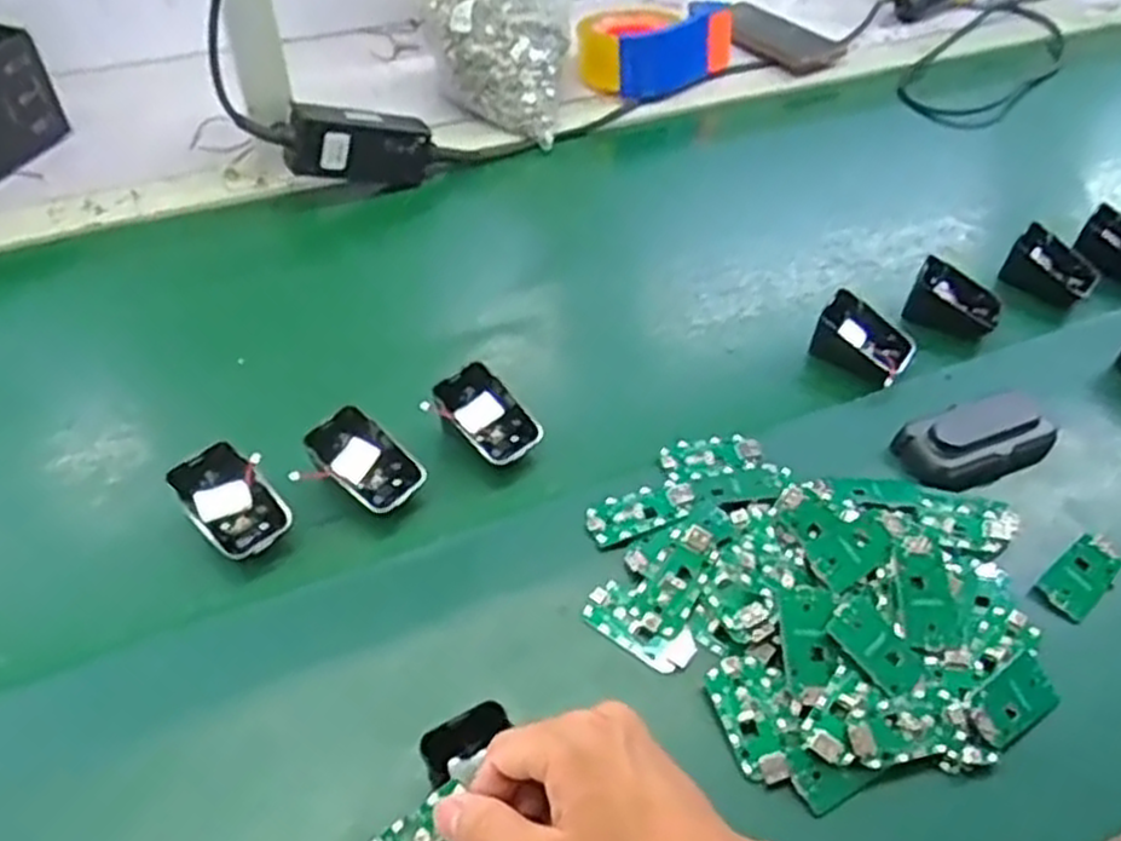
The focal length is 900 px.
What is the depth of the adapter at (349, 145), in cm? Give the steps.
Edge pixels: (292, 138), (433, 158)
Actual size ≈ 11.7 cm
Size in the image = √((433 − 292)² + (158 − 138)²) = 142 px
Depth = focal length × actual size / size in the image = 900 × 11.7 / 142 = 74.2 cm
